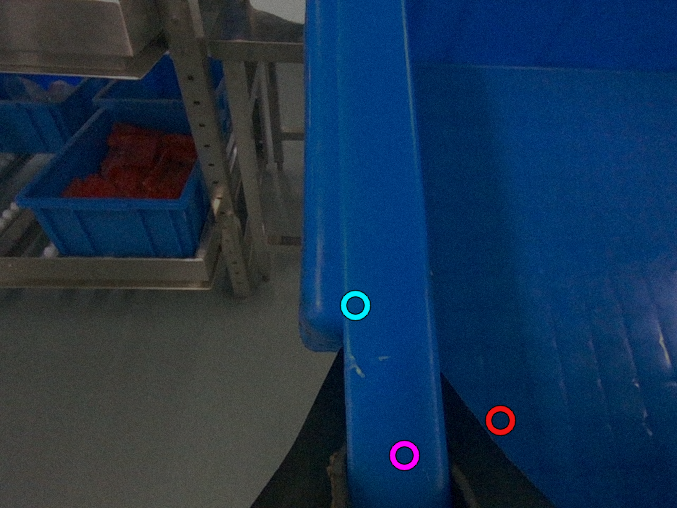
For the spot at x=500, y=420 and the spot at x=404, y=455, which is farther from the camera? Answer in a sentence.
The spot at x=500, y=420 lies farther out.

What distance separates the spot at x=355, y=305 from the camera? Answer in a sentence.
That's 69 millimetres.

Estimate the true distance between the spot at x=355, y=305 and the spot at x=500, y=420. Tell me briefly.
roughly 182 millimetres

